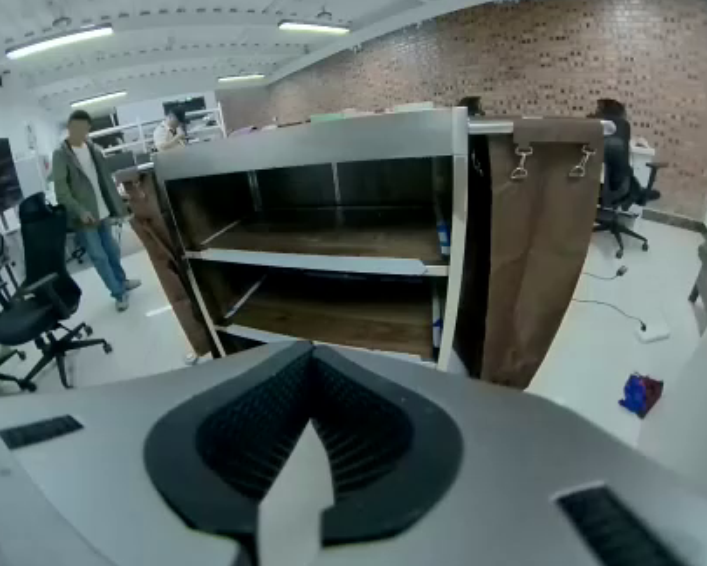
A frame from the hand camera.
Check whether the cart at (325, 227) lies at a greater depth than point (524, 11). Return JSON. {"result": false}
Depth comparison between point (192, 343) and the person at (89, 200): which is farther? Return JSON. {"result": "person at (89, 200)"}
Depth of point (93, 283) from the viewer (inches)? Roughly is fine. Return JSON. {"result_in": 81}
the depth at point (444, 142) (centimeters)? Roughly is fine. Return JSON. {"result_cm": 38}
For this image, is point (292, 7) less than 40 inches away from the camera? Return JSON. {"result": false}
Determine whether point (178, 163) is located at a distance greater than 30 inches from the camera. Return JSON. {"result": false}
